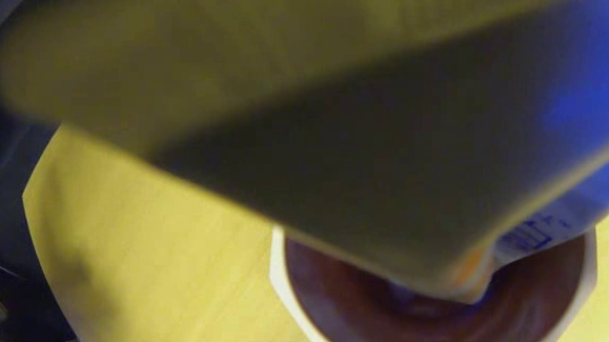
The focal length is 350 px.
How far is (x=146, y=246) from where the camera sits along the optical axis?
0.911 feet

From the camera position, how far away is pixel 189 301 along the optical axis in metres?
0.238

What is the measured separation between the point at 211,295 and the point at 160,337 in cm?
8.0

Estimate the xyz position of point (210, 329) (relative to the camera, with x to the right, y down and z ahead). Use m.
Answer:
(-0.080, 0.127, 0.222)

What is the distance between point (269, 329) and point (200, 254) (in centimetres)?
8.4

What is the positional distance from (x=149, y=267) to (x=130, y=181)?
4.17 inches

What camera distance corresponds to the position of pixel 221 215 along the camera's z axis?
0.836 feet

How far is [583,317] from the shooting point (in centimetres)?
13.0

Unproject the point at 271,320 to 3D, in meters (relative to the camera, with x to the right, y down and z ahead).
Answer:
(-0.029, 0.109, 0.207)

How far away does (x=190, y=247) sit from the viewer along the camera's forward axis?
0.256 metres

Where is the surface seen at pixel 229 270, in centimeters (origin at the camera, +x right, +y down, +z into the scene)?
(-5.8, 7.8, 23.3)

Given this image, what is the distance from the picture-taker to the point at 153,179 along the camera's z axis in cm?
30.6

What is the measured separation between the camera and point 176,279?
251 millimetres

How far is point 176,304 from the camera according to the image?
0.796 feet

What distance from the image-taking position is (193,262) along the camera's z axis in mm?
250
